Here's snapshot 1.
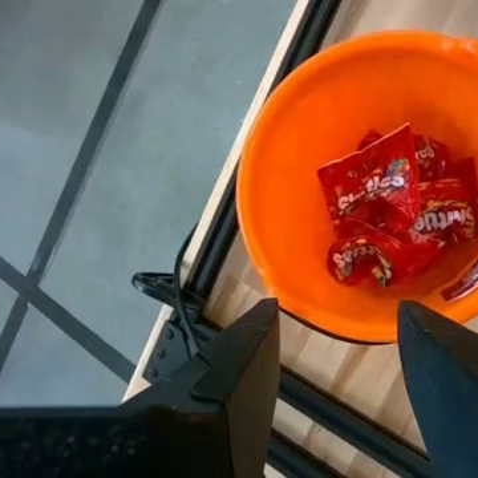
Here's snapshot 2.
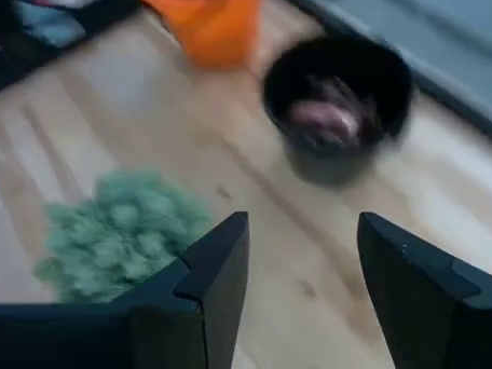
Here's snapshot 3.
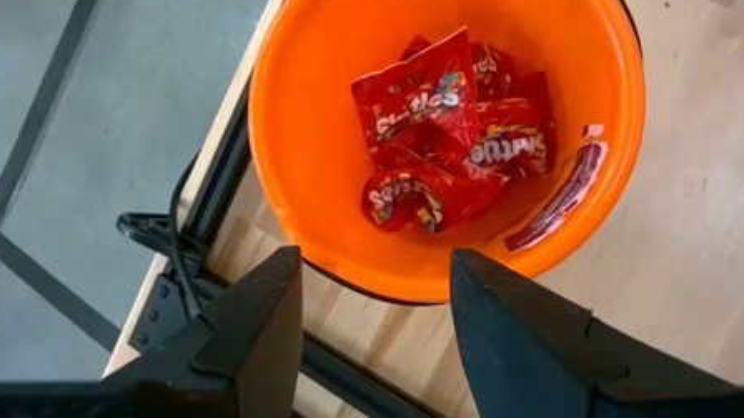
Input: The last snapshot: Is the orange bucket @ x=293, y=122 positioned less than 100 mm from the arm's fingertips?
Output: no
